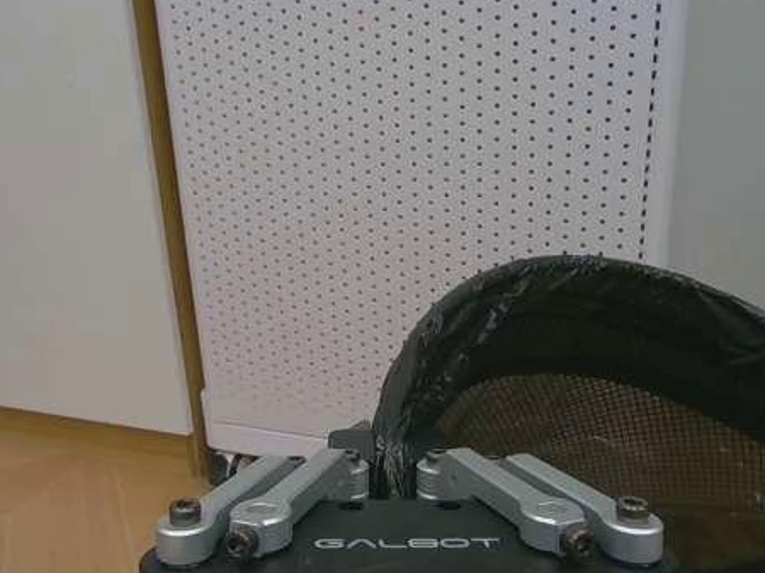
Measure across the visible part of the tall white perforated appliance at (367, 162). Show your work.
Actual size: about 54.2 cm
Opposite edges: (179, 162), (672, 162)
Size in the image = 672 - 179 = 493 px
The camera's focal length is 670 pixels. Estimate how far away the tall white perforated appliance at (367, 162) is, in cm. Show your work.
Distance = focal length * actual size / size in the image = 670 * 54.2 / 493 = 73.7 cm
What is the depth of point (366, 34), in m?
0.688
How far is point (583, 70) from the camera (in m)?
0.625
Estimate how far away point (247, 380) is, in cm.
87.5
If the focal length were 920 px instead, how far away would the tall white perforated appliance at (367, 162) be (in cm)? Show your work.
Distance = focal length * actual size / size in the image = 920 * 54.2 / 493 = 101.1 cm
